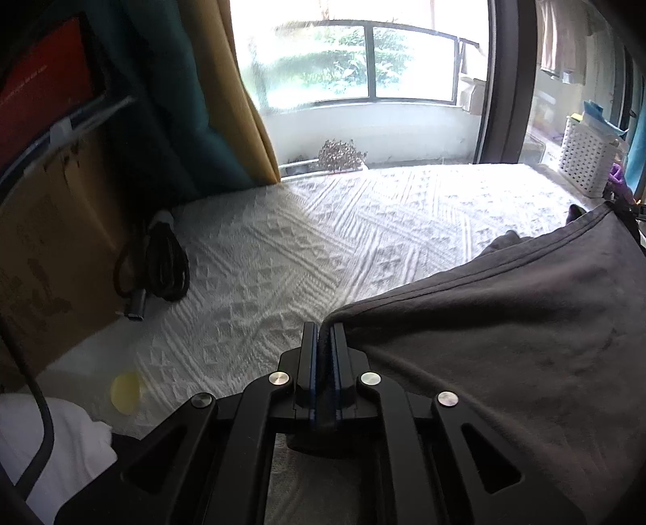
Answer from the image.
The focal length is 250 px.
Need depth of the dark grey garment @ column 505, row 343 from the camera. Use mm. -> 101mm
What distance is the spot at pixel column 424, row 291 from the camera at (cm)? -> 13.8cm
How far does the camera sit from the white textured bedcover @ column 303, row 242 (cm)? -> 18.8cm
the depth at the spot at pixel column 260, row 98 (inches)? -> 51.9in
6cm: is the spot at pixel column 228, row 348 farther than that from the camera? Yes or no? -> Yes
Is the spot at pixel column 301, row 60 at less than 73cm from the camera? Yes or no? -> No
